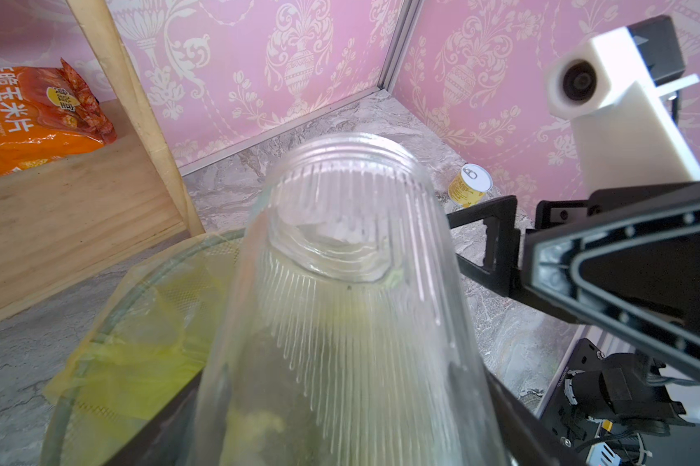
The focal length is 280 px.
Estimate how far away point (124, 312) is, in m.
0.18
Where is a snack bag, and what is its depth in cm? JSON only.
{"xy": [28, 117], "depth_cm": 25.7}
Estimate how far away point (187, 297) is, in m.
0.23
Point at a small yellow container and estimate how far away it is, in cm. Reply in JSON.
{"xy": [473, 182], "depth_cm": 61.5}
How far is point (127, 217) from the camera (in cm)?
27.2
